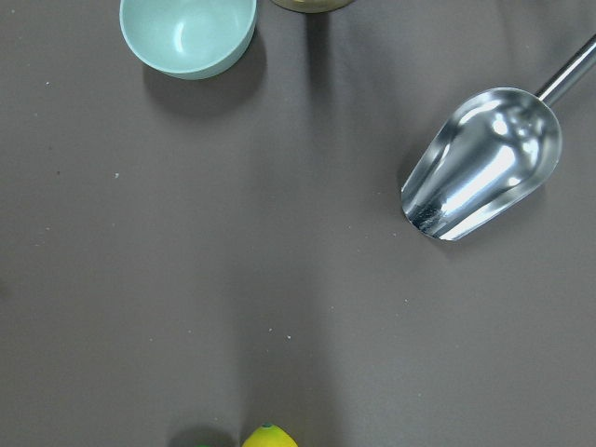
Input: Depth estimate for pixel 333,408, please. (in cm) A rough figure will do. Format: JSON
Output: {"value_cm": 41}
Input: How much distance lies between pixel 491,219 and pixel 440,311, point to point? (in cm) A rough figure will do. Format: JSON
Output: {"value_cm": 10}
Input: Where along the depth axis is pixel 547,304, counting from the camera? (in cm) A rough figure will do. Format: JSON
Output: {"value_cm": 39}
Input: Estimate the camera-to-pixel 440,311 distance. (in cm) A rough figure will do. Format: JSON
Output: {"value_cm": 40}
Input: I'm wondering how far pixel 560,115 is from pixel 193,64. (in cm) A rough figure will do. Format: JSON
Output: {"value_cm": 37}
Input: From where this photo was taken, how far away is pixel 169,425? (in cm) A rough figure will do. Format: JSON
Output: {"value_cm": 42}
